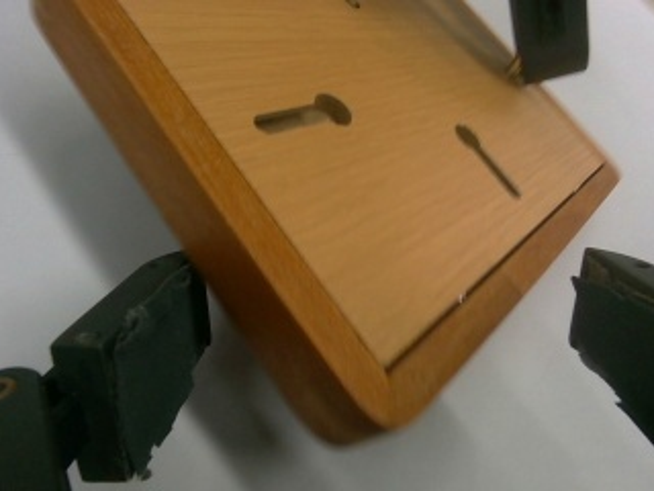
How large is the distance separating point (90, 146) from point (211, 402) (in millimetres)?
77

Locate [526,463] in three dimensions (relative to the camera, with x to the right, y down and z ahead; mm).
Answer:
(60, 66, 130)

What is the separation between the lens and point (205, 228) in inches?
3.01

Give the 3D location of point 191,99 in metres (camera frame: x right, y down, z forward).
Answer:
(-0.024, -0.026, 0.080)

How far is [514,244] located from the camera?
0.400 feet

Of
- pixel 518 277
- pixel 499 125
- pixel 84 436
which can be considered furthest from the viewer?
pixel 499 125

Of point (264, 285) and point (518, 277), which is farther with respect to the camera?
point (518, 277)

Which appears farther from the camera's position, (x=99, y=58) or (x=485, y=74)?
(x=485, y=74)

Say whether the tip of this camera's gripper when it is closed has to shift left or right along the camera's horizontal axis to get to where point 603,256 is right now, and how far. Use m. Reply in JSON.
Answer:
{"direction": "right", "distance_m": 0.039}

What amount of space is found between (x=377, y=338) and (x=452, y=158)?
6.3cm

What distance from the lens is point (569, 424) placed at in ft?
0.464

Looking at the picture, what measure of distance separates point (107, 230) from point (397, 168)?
2.98 inches

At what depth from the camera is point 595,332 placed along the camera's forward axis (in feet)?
0.271

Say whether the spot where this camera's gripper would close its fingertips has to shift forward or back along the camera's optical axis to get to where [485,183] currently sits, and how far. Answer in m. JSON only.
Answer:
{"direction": "forward", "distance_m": 0.019}

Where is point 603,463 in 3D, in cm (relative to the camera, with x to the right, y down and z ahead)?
(9.1, 7.2, 14.0)

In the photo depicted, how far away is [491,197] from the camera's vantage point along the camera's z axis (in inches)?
5.05

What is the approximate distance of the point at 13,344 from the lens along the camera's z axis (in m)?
0.099

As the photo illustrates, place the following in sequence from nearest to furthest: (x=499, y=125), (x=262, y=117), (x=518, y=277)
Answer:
1. (x=262, y=117)
2. (x=518, y=277)
3. (x=499, y=125)

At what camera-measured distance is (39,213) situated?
113 millimetres

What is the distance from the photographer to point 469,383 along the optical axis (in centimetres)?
13.4

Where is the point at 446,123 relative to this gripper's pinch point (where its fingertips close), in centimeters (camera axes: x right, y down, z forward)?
(2.2, -4.6, 2.3)

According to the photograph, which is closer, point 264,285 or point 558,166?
point 264,285

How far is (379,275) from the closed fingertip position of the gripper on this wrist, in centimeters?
1.8

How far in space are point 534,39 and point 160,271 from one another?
151 millimetres

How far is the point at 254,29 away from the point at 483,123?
0.276 feet

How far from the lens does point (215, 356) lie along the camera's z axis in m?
0.113
